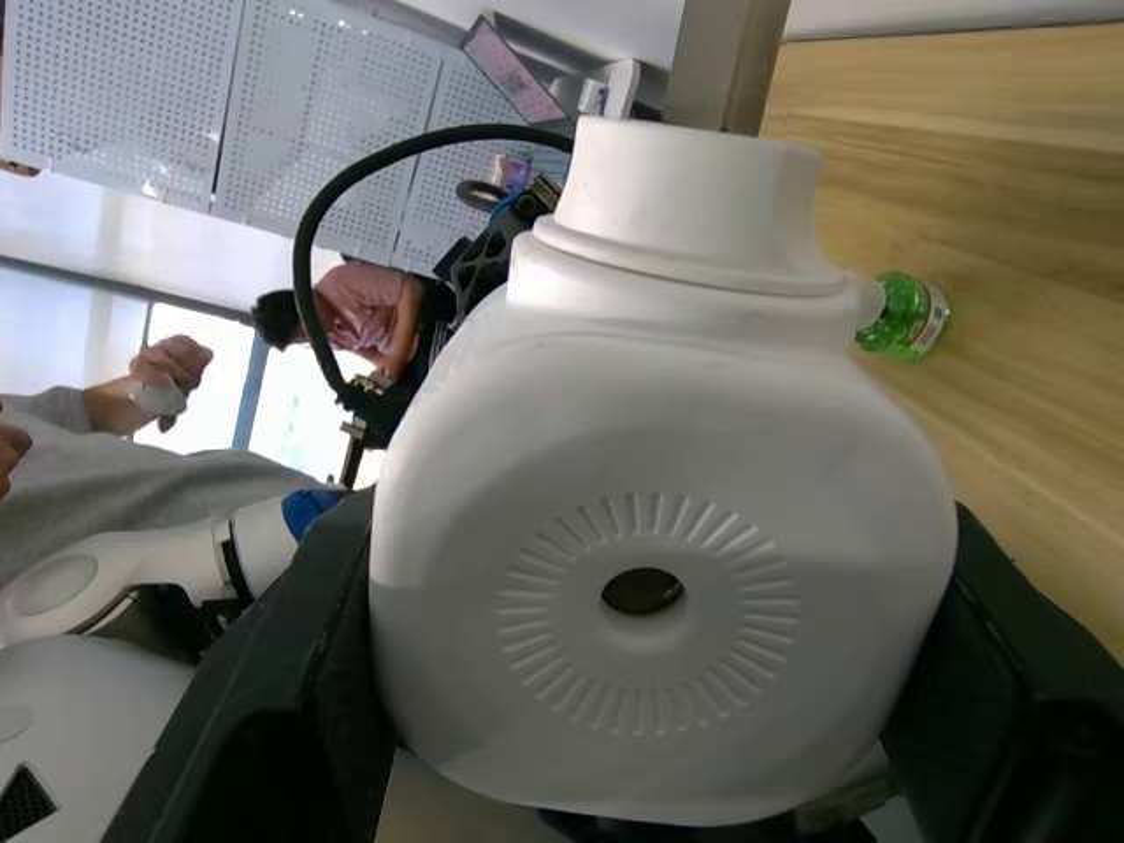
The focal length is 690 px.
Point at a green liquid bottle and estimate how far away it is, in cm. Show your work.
Location: (907, 329)
Edges: (890, 357), (919, 280)
Span in pixels = sqrt((919 - 890)^2 + (357 - 280)^2) = 82 px
Actual span: about 4.3 cm
Distance from the camera = focal length * actual span / span in pixels = 690 * 4.3 / 82 = 36.2 cm
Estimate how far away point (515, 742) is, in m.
0.07
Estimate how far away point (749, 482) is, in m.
0.06
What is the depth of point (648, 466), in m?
0.06
